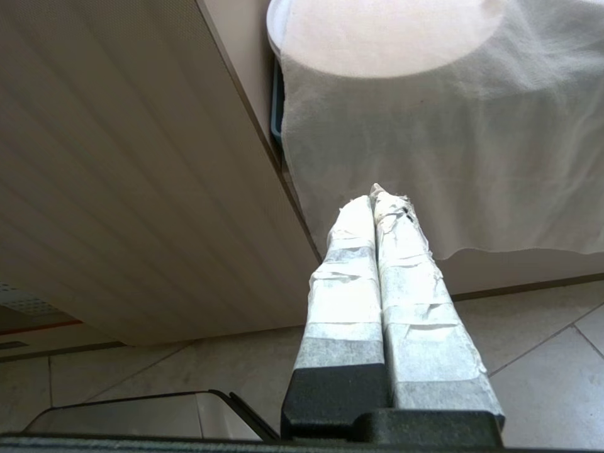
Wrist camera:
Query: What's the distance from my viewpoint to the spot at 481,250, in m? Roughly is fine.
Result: 0.54 meters
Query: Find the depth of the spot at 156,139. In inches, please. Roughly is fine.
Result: 14 inches
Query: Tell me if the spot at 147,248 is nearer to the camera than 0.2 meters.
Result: No
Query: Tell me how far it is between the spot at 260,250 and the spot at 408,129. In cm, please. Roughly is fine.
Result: 24 centimeters
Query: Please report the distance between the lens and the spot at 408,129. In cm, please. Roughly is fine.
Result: 37 centimeters
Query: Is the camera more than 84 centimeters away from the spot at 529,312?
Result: No
